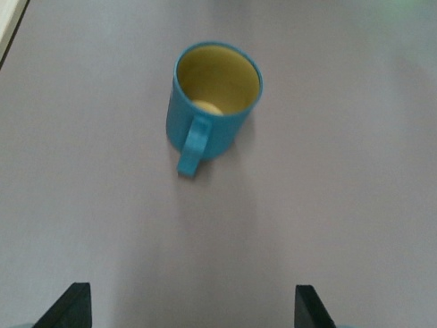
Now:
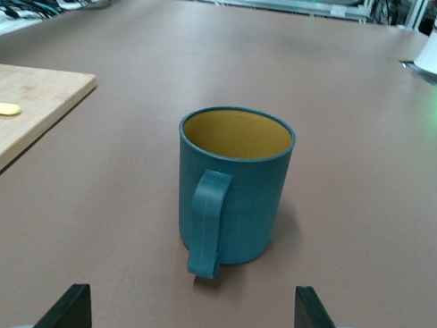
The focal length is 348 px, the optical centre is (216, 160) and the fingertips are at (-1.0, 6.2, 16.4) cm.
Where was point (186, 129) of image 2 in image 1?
[178, 68]
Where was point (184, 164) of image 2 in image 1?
[176, 105]
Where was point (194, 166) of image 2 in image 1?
[185, 110]
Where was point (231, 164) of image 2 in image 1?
[213, 117]
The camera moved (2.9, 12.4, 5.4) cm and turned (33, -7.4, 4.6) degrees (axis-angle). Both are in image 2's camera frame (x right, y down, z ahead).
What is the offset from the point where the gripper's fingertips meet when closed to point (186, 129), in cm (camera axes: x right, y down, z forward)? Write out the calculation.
Match in image 1: (178, 68)
Lens distortion: small
Without the rotation = (178, 68) rotated by (-33, 7.4, -4.6) degrees = (225, 276)
Parallax in y = 276 − 129 = 147 px
Pixels from centre = 276 − 160 = 116 px
Depth = (focal length × move down − pixels from centre × move ahead) ÷ parallax = (348 × 12.4 − 116 × 5.4) ÷ 147 = (4315.2 − 626.4) ÷ 147 = 3688.8 ÷ 147 = 25.1 cm
Right of the camera = (x − centre x) × depth ÷ focal length = (186 − 216) × 25.1 ÷ 348 = -2.2 cm
Down from the camera = (y − centre y) × depth ÷ focal length = (129 − 160) × 25.1 ÷ 348 = -2.2 cm
From the fingertips = (right, down, depth) − fingertips = (-2.2, -2.2, 25.1) − (-1.0, 6.2, 16.4) = (-1.2, -8.4, 8.7) cm
Would closing now pinch that exact spot? no
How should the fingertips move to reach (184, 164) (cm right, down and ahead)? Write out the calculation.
Match in image 1: (176, 105)
Lens distortion: small
Without the rotation = (176, 105) rotated by (-33, 7.4, -4.6) degrees = (225, 317)
Parallax in y = 317 − 164 = 153 px
Pixels from centre = 317 − 160 = 157 px
Depth = (focal length × move down − pixels from centre × move ahead) ÷ parallax = (348 × 12.4 − 157 × 5.4) ÷ 153 = (4315.2 − 847.8) ÷ 153 = 3467.4 ÷ 153 = 22.7 cm
Right of the camera = (x − centre x) × depth ÷ focal length = (184 − 216) × 22.7 ÷ 348 = -2.1 cm
Down from the camera = (y − centre y) × depth ÷ focal length = (164 − 160) × 22.7 ÷ 348 = 0.3 cm
From the fingertips = (right, down, depth) − fingertips = (-2.1, 0.3, 22.7) − (-1.0, 6.2, 16.4) = (-1.1, -5.9, 6.3) cm
Would closing now pinch that exact spot? no
